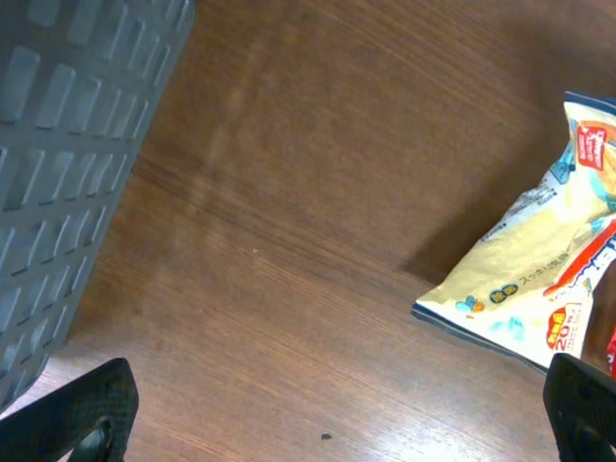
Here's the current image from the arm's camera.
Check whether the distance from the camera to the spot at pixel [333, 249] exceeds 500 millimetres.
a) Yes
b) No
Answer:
b
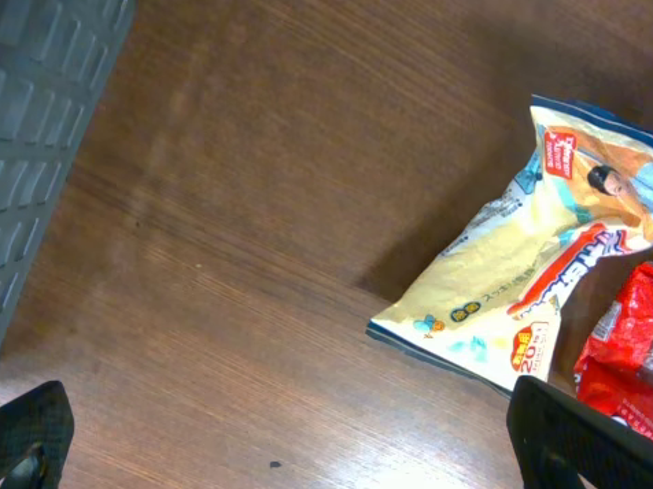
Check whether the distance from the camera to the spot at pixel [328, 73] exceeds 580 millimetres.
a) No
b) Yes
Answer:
a
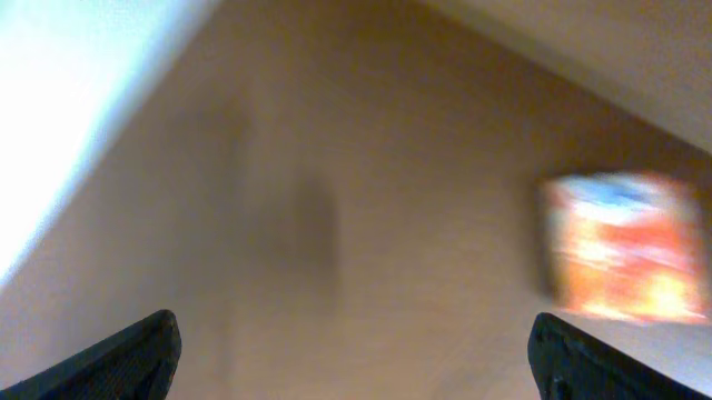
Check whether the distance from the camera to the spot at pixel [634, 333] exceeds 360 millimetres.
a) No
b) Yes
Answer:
a
